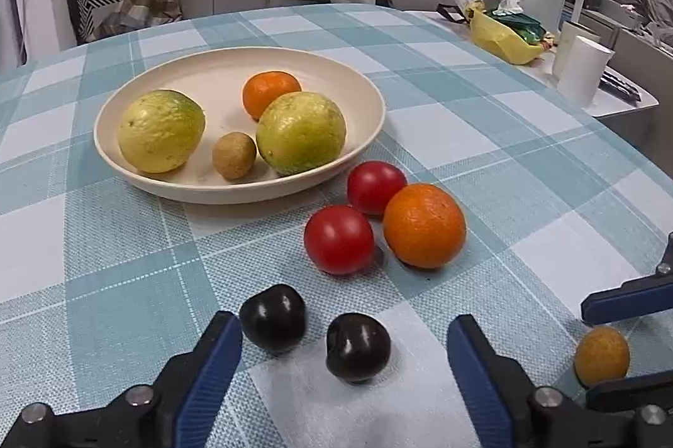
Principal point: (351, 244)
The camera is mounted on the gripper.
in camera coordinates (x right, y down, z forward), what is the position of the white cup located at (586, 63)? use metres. [0.444, -0.284, 0.563]
